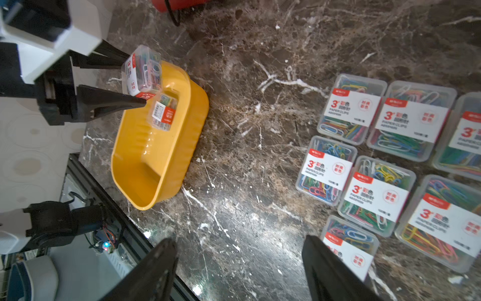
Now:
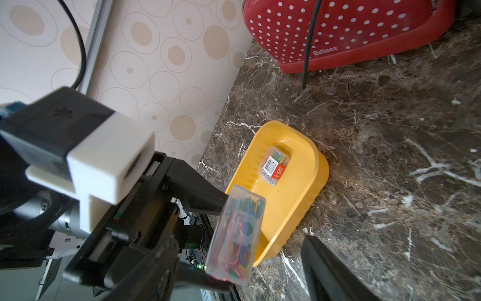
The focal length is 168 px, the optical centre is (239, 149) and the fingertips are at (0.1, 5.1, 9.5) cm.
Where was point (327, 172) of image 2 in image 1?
[207, 103]
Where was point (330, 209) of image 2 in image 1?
[214, 134]
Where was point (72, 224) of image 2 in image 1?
out of view
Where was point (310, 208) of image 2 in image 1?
[198, 139]
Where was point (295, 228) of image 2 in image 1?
[189, 161]
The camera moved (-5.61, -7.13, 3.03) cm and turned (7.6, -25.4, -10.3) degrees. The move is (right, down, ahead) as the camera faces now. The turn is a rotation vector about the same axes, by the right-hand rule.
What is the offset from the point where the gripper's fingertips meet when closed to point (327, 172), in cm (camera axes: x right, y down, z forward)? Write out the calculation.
In image 1: (207, 103)
Lens distortion: small, but non-square pixels can throw off triangulation
Estimated depth: about 27.7 cm
Right of the camera: about 14.5 cm
Down from the camera: about 3.5 cm
Offset = (right, down, depth) - fingertips = (14.5, 3.5, 27.7) - (0.1, 5.1, 9.5) = (14.4, -1.6, 18.2) cm
Between the fingers? no
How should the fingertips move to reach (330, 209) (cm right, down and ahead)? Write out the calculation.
In image 1: (214, 134)
Lens distortion: small, but non-square pixels can throw off triangulation
Estimated depth: about 27.7 cm
Right of the camera: about 15.0 cm
Down from the camera: about 9.2 cm
Offset = (right, down, depth) - fingertips = (15.0, 9.2, 27.7) - (0.1, 5.1, 9.5) = (14.9, 4.1, 18.2) cm
Between the fingers? no
